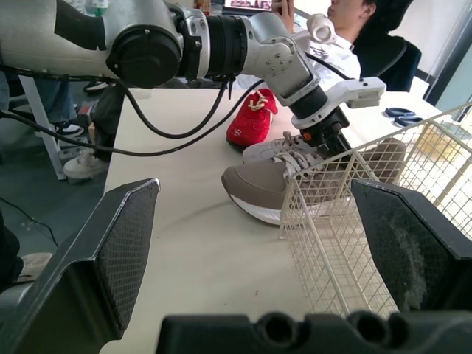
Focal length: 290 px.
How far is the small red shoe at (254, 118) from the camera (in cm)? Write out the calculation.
True span ≈ 6.6 cm
Edge pixels: (239, 110), (269, 127)
Span in pixels = sqrt((269 - 239)^2 + (127 - 110)^2) = 34 px
Depth = focal length * true span / span in pixels = 290 * 6.6 / 34 = 56.3 cm
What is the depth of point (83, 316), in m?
0.061
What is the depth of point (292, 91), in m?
0.362
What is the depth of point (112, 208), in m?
0.071
